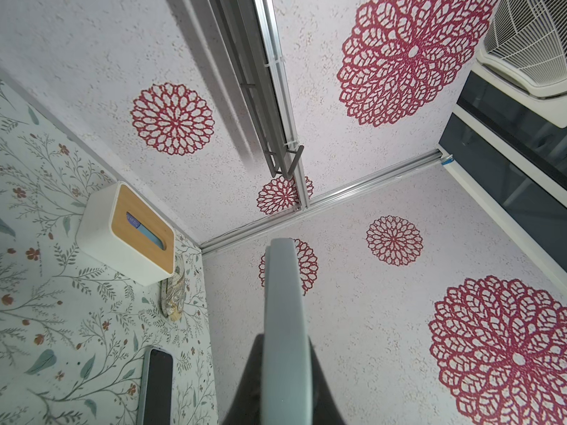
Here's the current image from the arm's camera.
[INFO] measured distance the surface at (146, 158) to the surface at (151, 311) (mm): 324
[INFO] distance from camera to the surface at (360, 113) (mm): 646
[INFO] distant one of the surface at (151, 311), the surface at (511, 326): surface at (511, 326)
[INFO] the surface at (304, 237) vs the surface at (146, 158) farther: surface at (304, 237)
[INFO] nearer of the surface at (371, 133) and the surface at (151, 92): surface at (151, 92)
